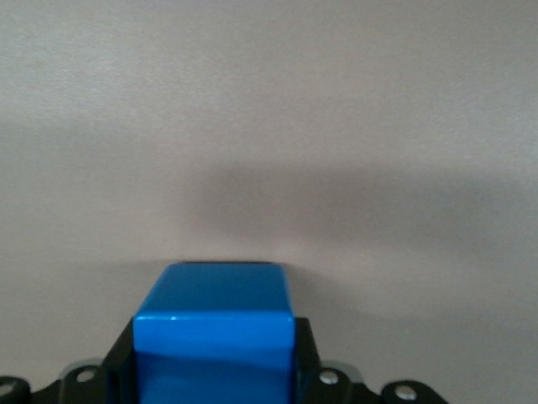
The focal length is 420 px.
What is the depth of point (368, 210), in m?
0.17
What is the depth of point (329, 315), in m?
0.18
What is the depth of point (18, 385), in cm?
10.9
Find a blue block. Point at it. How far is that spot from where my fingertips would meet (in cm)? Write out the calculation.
Where the fingertips would meet: pixel (222, 341), depth ≈ 16.4 cm
Blue block: pixel (215, 322), depth ≈ 12.9 cm
Forward = object depth − fingertip depth = 12.9 − 16.4 = -3.5 cm
Right of the fingertips ≈ 0.0 cm
Down from the fingertips ≈ -1.8 cm
Straight-line distance = √(forward² + right² + down²) = √((-3.5)² + 0.0² + (-1.8)²) = 3.9 cm
